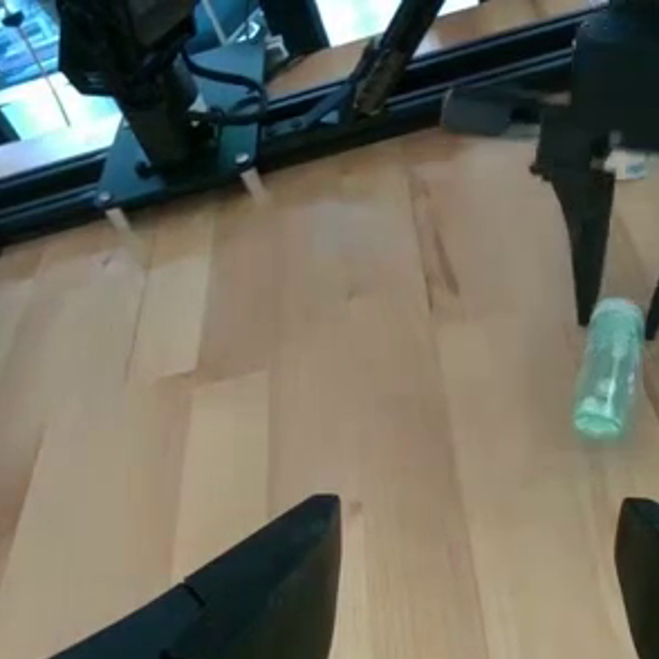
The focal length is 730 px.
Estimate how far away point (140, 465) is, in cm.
38.9
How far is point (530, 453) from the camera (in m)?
0.336
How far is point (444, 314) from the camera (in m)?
0.406
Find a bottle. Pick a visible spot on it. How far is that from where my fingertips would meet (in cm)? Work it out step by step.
Where the fingertips would meet: pixel (484, 536), depth ≈ 11.0 cm
Bottle: pixel (606, 382), depth ≈ 32.4 cm
Forward = object depth - fingertip depth = 32.4 - 11.0 = 21.4 cm
Right of the fingertips ≈ 7.5 cm
Down from the fingertips ≈ -3.2 cm
Total distance = √(forward² + right² + down²) = √(21.4² + 7.5² + (-3.2)²) = 22.9 cm
